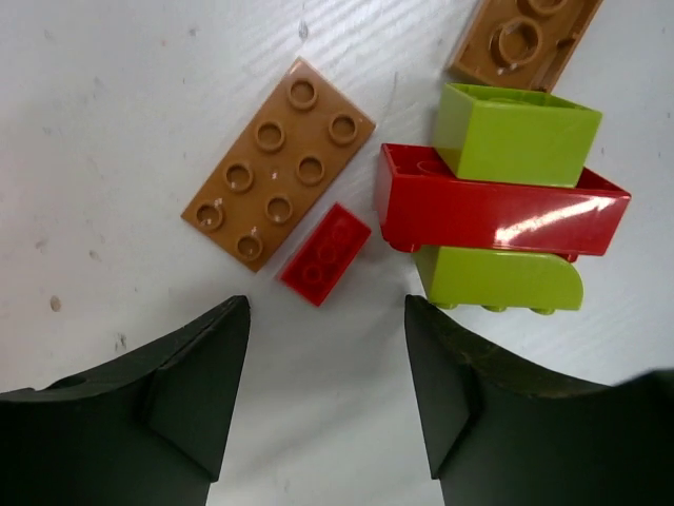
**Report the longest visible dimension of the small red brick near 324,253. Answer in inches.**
About 1.2 inches.

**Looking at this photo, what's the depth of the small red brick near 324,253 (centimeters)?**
Estimated at 13.5 centimeters.

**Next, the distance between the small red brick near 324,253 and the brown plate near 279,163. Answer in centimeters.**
Approximately 3.2 centimeters.

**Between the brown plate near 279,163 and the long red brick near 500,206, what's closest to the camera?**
Closer: the long red brick

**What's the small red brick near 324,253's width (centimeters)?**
About 1.6 centimeters across.

